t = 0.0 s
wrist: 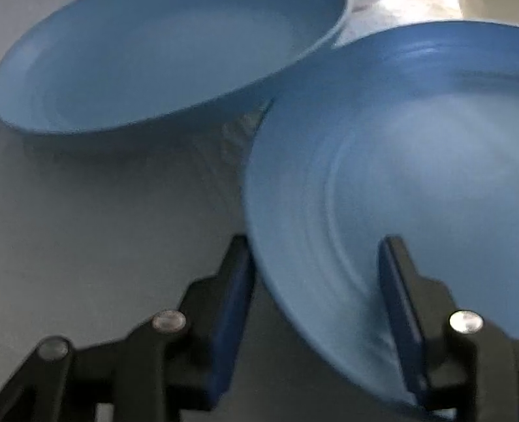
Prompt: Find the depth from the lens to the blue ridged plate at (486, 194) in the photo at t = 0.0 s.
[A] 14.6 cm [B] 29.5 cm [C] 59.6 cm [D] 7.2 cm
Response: A

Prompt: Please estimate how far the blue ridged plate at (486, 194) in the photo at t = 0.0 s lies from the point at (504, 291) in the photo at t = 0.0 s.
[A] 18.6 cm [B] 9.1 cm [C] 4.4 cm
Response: C

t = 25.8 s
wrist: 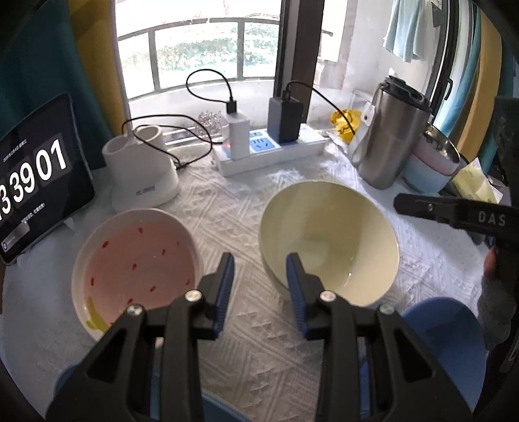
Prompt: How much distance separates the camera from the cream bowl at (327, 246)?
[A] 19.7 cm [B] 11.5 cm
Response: A

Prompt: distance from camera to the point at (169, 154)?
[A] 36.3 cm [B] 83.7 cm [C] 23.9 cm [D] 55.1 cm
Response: C

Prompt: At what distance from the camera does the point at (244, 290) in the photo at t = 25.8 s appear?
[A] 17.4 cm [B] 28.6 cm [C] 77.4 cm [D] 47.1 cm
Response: A

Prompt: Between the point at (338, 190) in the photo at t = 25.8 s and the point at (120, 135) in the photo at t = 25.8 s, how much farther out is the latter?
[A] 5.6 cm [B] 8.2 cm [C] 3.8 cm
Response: C

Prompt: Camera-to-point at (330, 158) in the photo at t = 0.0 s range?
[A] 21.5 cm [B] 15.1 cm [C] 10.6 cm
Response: B

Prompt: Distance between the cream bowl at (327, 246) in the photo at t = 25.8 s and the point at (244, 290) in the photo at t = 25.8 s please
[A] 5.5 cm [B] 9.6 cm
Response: B

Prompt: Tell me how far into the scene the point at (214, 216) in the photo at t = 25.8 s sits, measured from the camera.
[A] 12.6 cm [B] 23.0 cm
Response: B

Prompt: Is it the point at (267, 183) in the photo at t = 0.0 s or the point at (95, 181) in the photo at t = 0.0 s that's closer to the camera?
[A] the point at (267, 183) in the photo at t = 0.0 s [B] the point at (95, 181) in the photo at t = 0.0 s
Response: A

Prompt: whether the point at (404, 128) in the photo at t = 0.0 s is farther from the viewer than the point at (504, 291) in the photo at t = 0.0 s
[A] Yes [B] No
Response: A

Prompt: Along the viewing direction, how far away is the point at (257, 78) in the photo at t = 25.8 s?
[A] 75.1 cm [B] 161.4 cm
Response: B

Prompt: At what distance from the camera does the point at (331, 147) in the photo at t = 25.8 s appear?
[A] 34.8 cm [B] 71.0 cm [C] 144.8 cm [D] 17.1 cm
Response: A

